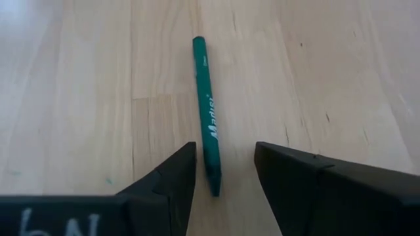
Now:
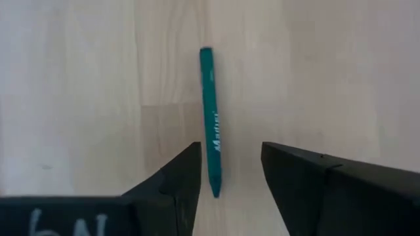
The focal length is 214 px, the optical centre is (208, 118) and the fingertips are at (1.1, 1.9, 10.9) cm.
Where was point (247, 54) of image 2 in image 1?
[241, 43]
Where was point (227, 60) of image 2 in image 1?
[220, 52]
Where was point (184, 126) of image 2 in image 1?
[177, 117]
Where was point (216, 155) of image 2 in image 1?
[212, 141]
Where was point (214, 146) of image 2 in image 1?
[210, 132]
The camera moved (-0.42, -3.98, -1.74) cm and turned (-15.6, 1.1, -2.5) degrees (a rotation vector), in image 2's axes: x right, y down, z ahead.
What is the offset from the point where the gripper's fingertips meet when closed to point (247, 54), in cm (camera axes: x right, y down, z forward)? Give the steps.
Same point in image 1: (241, 43)
Lens distortion: small
With the camera's turn undone = (241, 43) rotated by (15.6, -1.1, 2.5) degrees = (246, -29)
Shift in y = -29 - 54 = -83 px
Pixels from centre = -29 - 118 = -147 px
Depth = (focal length · move down - pixels from centre · move ahead) / shift = (214 · (-3.98) - (-147) · (-1.74)) / (-83) = (-851.72 - 255.78) / (-83) = -1107.5 / (-83) = 13.3 cm
Right of the camera = (x - centre x) · depth / focal length = (247 - 208) · 13.3 / 214 = 2.4 cm
Down from the camera = (y - centre y) · depth / focal length = (54 - 118) · 13.3 / 214 = -4.0 cm
Offset = (right, down, depth) - fingertips = (2.4, -4.0, 13.3) - (1.1, 1.9, 10.9) = (1.3, -5.9, 2.4) cm
Would the fingertips close on that exact spot? no
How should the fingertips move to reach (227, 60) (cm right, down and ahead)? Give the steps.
Same point in image 1: (220, 52)
Lens distortion: small
With the camera's turn undone = (220, 52) rotated by (15.6, -1.1, 2.5) degrees = (222, -19)
Shift in y = -19 - 60 = -79 px
Pixels from centre = -19 - 118 = -137 px
Depth = (focal length · move down - pixels from centre · move ahead) / shift = (214 · (-3.98) - (-137) · (-1.74)) / (-79) = (-851.72 - 238.38) / (-79) = -1090.1 / (-79) = 13.8 cm
Right of the camera = (x - centre x) · depth / focal length = (227 - 208) · 13.8 / 214 = 1.2 cm
Down from the camera = (y - centre y) · depth / focal length = (60 - 118) · 13.8 / 214 = -3.7 cm
Offset = (right, down, depth) - fingertips = (1.2, -3.7, 13.8) - (1.1, 1.9, 10.9) = (0.1, -5.6, 2.9) cm
Would the fingertips close on that exact spot? no
